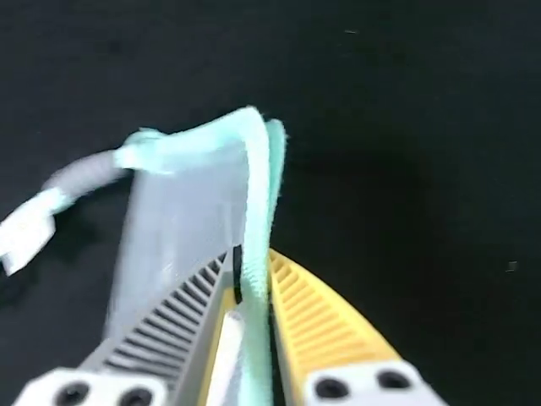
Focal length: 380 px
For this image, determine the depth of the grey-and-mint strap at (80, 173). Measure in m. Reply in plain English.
The distance from the camera to the grey-and-mint strap at (80, 173) is 0.208 m.
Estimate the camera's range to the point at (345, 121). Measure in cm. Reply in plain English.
From where the picture was taken, the point at (345, 121) is about 20.0 cm away.
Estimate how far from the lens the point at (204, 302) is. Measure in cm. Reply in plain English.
The point at (204, 302) lies at roughly 10.4 cm from the camera.
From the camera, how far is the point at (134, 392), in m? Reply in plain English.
The point at (134, 392) appears at a camera distance of 0.071 m.
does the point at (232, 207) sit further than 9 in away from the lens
no
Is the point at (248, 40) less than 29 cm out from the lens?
yes
